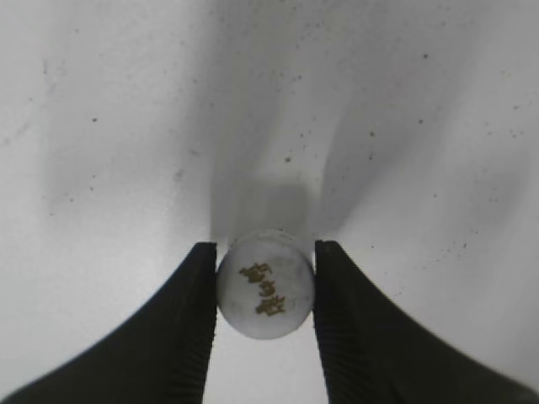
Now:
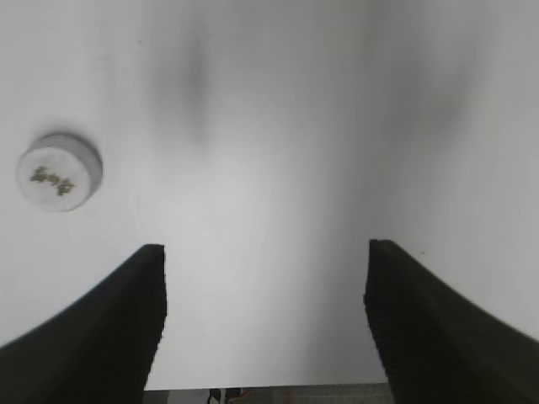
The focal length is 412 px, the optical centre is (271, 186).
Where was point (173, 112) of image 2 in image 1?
[428, 209]
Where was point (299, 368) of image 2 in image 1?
out of view
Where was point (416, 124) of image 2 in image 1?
out of view
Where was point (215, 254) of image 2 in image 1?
hidden
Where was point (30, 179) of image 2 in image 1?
[242, 269]
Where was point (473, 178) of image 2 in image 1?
out of view
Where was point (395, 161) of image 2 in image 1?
out of view
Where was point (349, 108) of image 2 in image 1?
out of view
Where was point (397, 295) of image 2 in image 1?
on the gripper
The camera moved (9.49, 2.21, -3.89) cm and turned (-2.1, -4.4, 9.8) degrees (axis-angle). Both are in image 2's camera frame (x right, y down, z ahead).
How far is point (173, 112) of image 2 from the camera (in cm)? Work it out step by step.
In image 1: (428, 209)
Lens distortion: small
Corrected for the turn = (428, 209) rotated by (2.1, 4.4, -9.8) degrees = (466, 164)
Shift in x = 466 - 173 = 293 px
Pixels from centre = 466 - 271 = 195 px
Depth = (focal length · move right - pixels from centre · move ahead) / shift = (412 · 9.49 - 195 · (-3.89)) / 293 = (3909.88 - (-758.55)) / 293 = 4668.43 / 293 = 15.9 cm
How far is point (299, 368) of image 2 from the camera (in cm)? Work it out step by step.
In image 1: out of view, so can't triangulate
Depth by eye ≈ 21.9 cm
